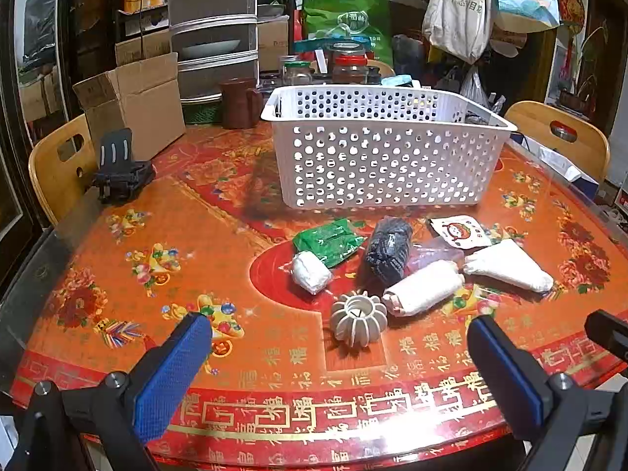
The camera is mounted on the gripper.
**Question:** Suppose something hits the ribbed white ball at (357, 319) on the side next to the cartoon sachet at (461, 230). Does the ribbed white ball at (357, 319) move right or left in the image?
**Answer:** left

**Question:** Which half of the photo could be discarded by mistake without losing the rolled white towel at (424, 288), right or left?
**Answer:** left

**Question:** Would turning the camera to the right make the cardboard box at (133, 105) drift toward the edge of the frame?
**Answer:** yes

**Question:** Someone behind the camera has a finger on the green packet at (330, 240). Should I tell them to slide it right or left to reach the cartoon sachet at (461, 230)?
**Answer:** right

